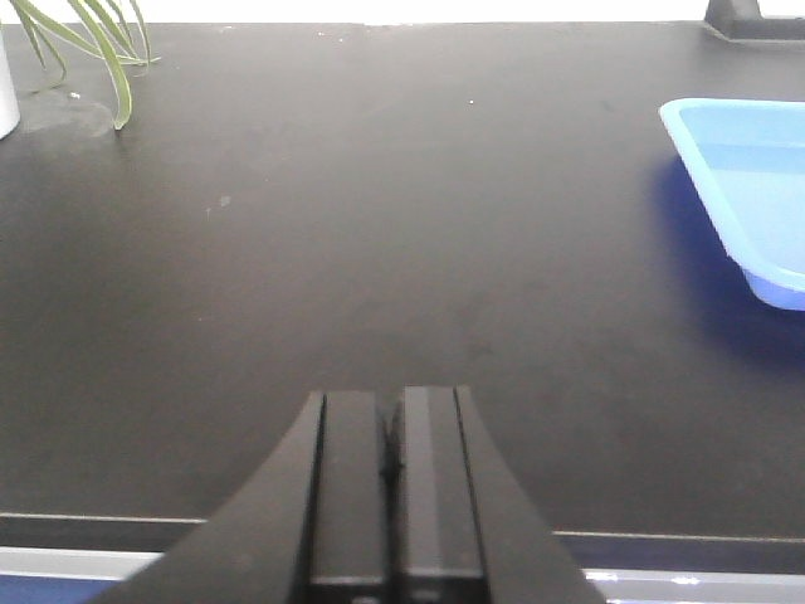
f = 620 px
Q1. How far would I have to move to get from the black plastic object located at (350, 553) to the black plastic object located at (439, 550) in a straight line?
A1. 1.2 cm

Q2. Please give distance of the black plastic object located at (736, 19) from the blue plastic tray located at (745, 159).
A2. 34.7 cm

